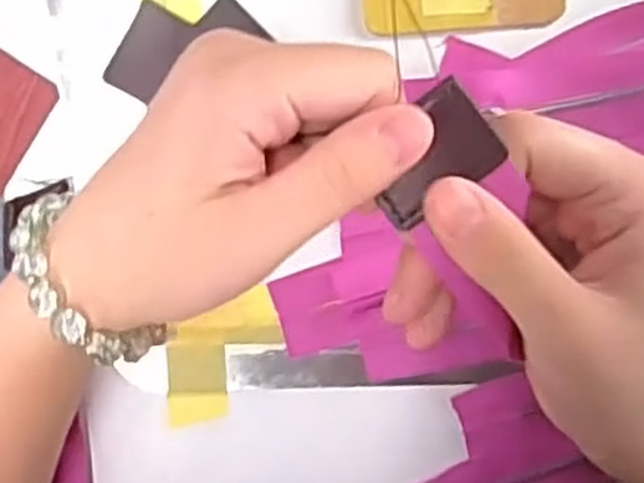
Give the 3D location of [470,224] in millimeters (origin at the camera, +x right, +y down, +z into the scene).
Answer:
(37, -4, 231)

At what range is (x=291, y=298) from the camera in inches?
13.72

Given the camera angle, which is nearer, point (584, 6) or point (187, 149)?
point (187, 149)

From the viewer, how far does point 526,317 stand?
9.29 inches

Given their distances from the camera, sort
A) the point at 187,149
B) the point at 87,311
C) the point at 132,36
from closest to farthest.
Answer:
1. the point at 187,149
2. the point at 87,311
3. the point at 132,36

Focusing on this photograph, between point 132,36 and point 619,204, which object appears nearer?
point 619,204

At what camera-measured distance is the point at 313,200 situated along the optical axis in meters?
0.23

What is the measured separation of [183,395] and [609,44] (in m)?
0.21

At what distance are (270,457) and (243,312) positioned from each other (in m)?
0.06

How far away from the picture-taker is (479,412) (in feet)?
1.18

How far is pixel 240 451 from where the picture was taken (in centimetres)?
35.7

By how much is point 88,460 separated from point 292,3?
0.641ft

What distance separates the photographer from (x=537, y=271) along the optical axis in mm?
233

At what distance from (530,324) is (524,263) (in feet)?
0.05

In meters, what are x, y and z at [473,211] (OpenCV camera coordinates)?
(0.038, -0.008, 0.231)

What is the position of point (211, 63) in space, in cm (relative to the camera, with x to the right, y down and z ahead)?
(-2.8, -4.5, 22.6)

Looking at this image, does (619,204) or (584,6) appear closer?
(619,204)

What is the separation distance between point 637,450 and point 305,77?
0.463 ft

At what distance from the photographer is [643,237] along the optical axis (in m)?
0.24

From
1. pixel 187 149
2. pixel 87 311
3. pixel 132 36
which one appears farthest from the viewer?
pixel 132 36

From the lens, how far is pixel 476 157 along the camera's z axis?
23.6 centimetres

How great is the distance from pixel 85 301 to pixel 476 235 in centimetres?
10.9

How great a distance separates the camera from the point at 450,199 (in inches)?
9.08
